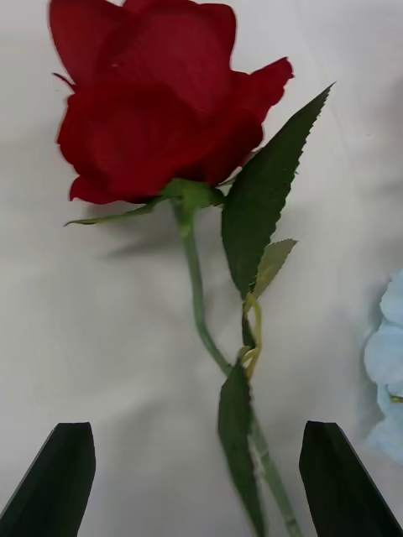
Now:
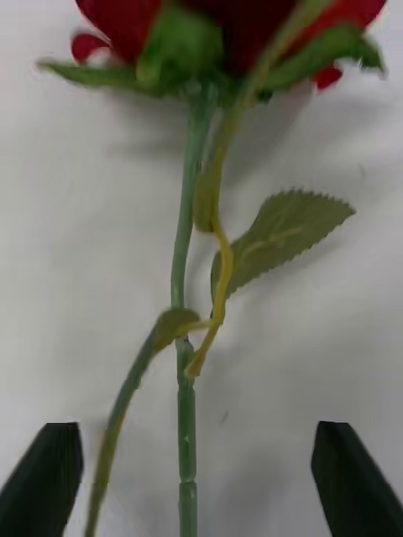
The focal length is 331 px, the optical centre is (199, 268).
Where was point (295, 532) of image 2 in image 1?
out of view
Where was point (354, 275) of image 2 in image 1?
out of view
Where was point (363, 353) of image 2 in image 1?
out of view
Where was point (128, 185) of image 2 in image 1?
out of view
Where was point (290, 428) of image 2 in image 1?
out of view
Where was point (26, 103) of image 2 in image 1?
out of view
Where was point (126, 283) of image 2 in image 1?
out of view
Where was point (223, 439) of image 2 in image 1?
out of view
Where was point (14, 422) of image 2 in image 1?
out of view
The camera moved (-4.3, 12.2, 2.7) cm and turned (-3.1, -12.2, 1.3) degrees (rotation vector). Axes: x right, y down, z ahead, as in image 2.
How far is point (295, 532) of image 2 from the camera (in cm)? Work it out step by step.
Same point in image 1: out of view, so can't triangulate
Depth ≈ 12.3 cm
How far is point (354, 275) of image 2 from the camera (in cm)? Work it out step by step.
Same point in image 1: out of view, so can't triangulate
Depth ≈ 12.7 cm
